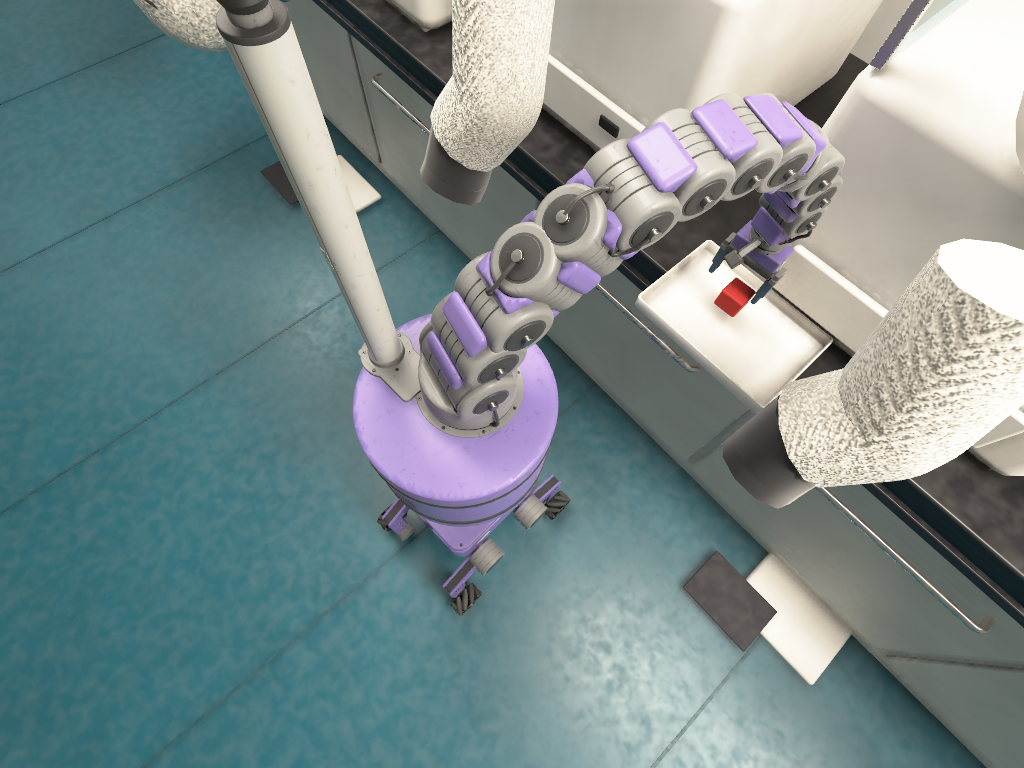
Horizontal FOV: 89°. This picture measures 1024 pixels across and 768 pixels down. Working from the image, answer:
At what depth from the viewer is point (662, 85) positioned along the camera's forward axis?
1.025 meters

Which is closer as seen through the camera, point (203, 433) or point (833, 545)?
point (833, 545)

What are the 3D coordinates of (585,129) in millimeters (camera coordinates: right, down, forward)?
(176, -608, 1244)

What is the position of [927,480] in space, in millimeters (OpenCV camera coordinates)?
(795, 185, 997)

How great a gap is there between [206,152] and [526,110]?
2.217m

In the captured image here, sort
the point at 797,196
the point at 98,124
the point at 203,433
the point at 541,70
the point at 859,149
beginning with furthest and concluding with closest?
the point at 98,124, the point at 203,433, the point at 541,70, the point at 859,149, the point at 797,196

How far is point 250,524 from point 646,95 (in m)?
1.766

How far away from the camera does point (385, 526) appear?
1760 mm

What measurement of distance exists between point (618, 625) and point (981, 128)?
1.552 metres

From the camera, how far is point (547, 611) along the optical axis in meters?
1.728

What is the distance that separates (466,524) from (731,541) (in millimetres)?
1244

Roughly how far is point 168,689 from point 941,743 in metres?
2.394

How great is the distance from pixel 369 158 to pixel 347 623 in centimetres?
202.2

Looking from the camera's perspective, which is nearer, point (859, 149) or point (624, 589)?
point (859, 149)

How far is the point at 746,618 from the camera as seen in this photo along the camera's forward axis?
1707 millimetres

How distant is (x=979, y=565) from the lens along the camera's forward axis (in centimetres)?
99.0

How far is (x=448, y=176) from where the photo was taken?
3.623 ft

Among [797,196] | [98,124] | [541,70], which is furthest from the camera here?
[98,124]

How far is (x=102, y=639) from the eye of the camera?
165.3 centimetres

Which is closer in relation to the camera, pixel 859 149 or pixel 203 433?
pixel 859 149

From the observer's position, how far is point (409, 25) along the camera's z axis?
1494 mm

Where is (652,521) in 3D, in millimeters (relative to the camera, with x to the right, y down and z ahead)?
(501, 490, 1858)

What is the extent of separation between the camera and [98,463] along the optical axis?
1878mm
